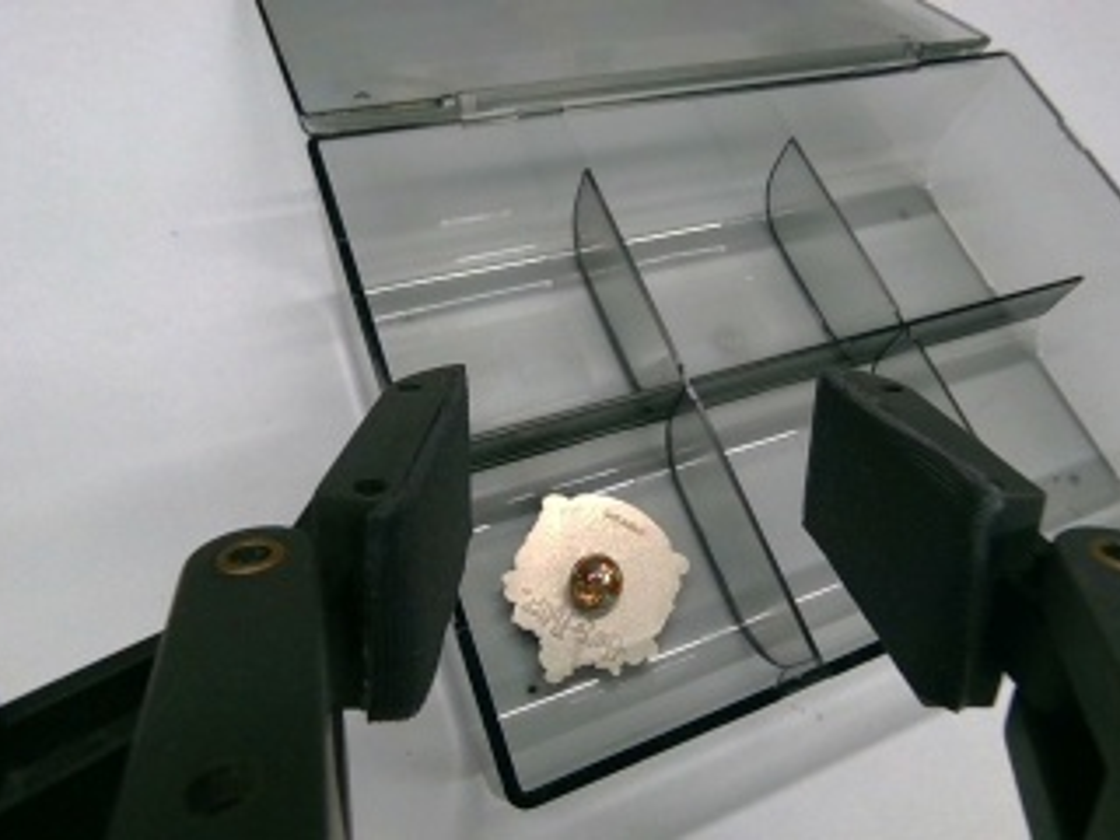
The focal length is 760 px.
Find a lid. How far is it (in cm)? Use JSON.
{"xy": [393, 61], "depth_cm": 17.5}
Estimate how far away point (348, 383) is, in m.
0.171
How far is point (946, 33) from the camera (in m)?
0.199
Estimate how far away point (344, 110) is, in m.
0.150
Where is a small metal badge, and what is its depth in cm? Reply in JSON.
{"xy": [589, 582], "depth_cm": 15.3}
